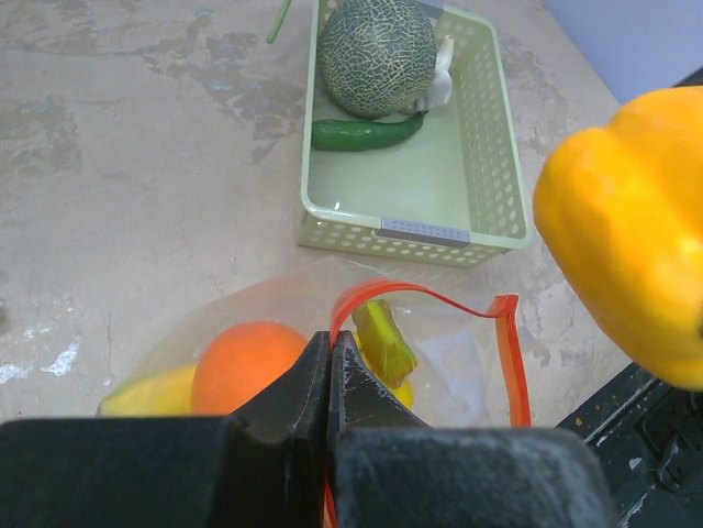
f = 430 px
Input: Give me the depth of the dark green cucumber seen at (368, 132).
Output: 448 mm
Input: Give me the depth of the pale green basket seen at (423, 228).
Output: 346 mm
Input: Give me the depth of point (425, 112).
Output: 500 mm
Input: Give me the depth of the netted melon seen at (377, 55).
Output: 392 mm
Input: Give me the depth of point (60, 491).
Output: 31 mm
Input: Give me the depth of point (280, 75).
Output: 471 mm
Input: Which is further into the scene, point (367, 495) or point (376, 39)?
Output: point (376, 39)
